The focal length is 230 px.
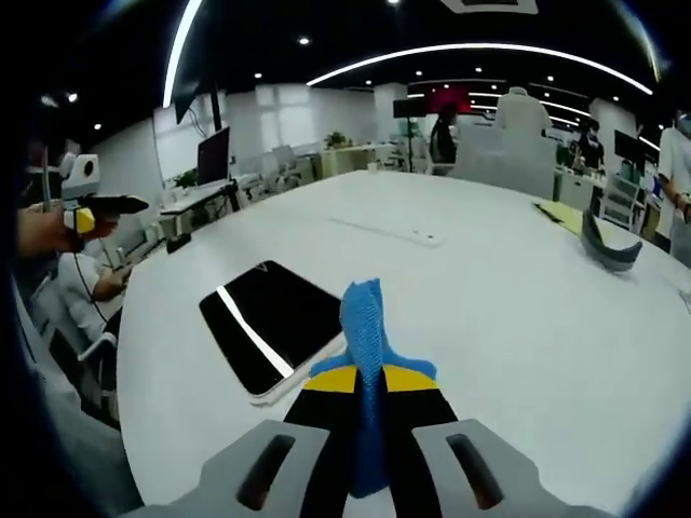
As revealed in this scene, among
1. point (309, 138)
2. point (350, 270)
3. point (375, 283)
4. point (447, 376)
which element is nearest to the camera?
point (375, 283)

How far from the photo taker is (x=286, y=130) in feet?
14.242

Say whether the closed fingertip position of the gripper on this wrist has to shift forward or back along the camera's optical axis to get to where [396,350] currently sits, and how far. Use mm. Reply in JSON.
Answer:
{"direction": "forward", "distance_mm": 91}

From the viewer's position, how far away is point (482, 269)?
0.316 m

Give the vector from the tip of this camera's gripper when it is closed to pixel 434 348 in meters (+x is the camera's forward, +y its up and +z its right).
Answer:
(0.086, -0.030, 0.066)

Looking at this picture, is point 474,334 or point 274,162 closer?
point 474,334

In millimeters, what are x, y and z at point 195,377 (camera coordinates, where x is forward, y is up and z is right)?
(192, -132, -192)

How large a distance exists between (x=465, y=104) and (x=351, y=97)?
4.330m

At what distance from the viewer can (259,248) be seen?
0.461m

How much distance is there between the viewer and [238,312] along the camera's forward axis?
0.929 feet

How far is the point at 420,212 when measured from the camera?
0.543 m

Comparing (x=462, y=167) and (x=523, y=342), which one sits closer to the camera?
(x=523, y=342)

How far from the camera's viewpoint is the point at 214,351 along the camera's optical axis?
0.746 ft

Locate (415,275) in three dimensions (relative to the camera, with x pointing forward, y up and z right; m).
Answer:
(0.324, -0.016, 0.081)

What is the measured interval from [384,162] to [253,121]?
3.033 meters

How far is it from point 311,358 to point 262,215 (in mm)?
593

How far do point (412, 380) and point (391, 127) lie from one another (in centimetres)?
646.5

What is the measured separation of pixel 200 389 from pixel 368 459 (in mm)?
216

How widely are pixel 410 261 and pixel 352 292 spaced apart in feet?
0.771

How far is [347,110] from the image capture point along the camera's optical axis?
5.134 metres

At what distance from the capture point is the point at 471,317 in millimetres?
240

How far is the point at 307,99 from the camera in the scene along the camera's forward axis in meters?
4.379

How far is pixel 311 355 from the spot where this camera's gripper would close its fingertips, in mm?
113

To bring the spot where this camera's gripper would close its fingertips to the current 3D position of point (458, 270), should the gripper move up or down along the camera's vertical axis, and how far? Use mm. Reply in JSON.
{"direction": "up", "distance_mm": 47}

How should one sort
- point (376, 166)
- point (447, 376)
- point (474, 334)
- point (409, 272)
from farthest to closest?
1. point (376, 166)
2. point (409, 272)
3. point (474, 334)
4. point (447, 376)

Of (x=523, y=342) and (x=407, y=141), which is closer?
(x=523, y=342)

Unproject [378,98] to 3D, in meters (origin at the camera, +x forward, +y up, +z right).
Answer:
(5.143, 4.651, 0.534)
